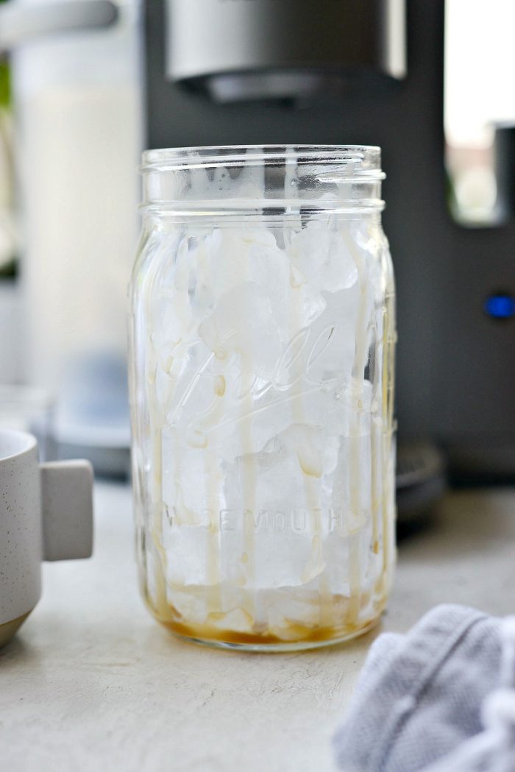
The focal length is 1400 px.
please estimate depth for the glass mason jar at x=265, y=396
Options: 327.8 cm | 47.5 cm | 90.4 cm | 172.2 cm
47.5 cm

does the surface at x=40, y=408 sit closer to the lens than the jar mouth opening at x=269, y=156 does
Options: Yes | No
No

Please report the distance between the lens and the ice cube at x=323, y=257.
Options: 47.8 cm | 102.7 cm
47.8 cm

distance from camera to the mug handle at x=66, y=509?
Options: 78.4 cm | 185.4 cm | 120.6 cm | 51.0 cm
51.0 cm

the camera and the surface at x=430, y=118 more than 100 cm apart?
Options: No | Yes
No

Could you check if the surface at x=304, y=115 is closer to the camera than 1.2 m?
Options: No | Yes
Yes

